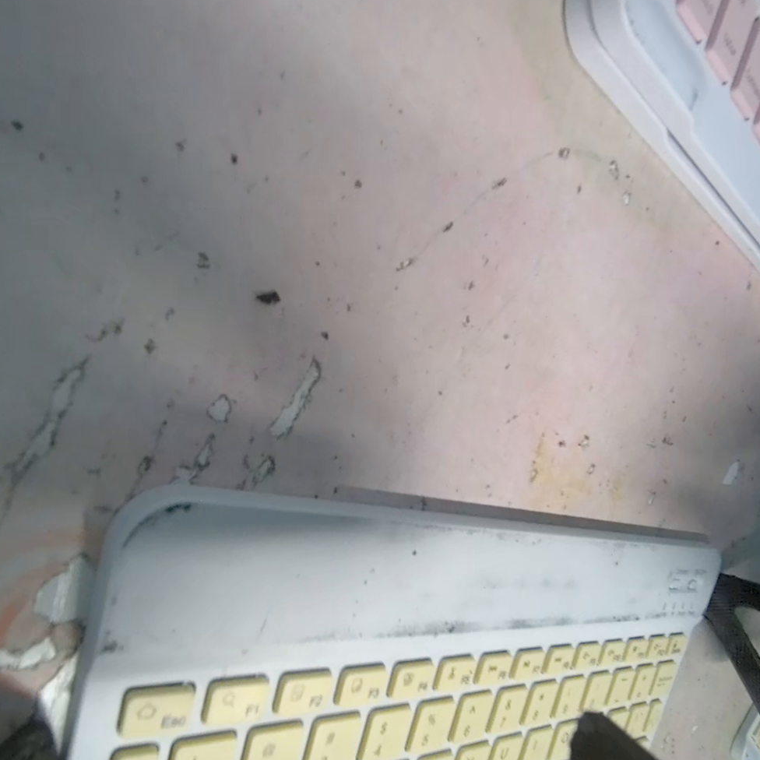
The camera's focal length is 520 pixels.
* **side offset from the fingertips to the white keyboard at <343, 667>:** Right: 0.7 centimetres.
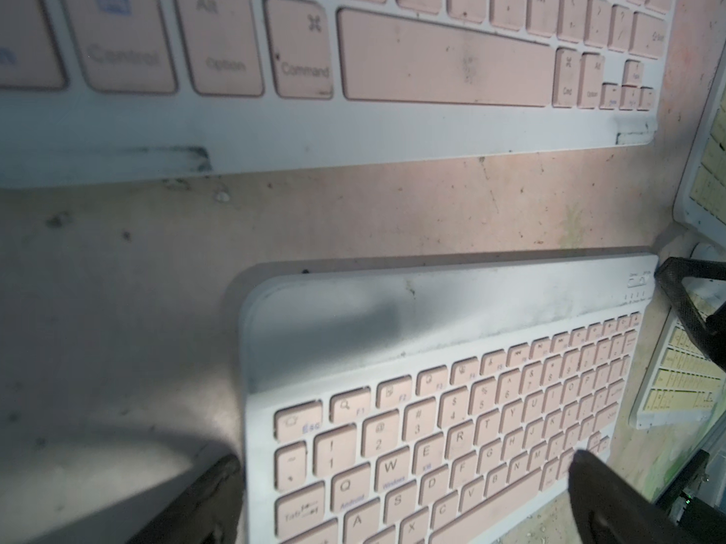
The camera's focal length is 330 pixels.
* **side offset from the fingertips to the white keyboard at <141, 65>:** Left: 5.0 centimetres.
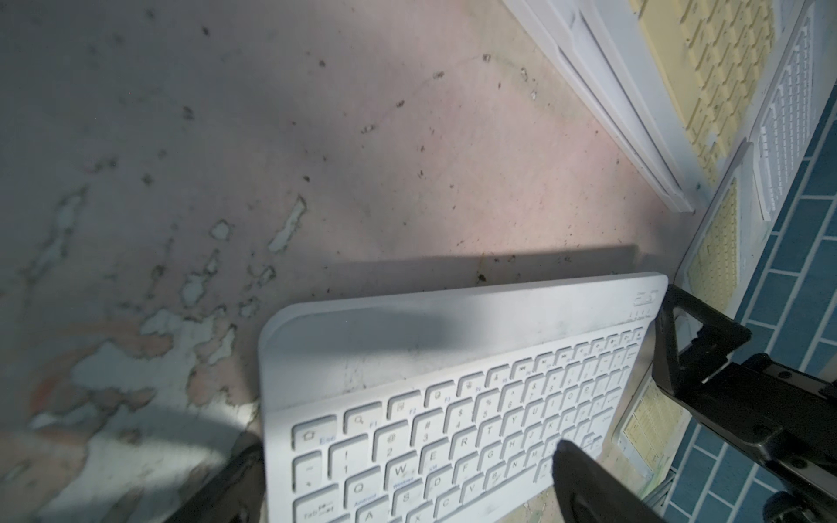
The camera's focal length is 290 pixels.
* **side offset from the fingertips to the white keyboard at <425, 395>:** Right: 0.7 centimetres.
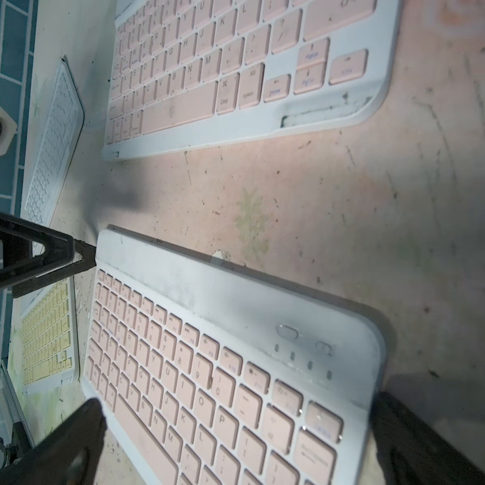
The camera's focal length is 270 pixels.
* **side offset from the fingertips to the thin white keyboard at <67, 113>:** Left: 22.0 centimetres.
